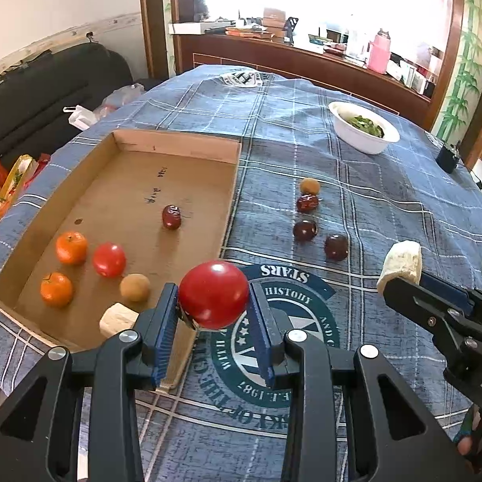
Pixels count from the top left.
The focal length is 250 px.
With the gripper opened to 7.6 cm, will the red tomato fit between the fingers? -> yes
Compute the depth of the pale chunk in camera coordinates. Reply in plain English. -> The depth is 17.0 cm.
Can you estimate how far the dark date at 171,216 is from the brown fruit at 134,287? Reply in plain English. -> Around 8.8 cm.
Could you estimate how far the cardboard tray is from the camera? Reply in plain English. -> The camera is 34.5 cm from the cardboard tray.
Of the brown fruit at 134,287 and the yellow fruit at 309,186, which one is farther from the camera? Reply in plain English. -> The yellow fruit.
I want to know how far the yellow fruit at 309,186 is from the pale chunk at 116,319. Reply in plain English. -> approx 26.3 cm
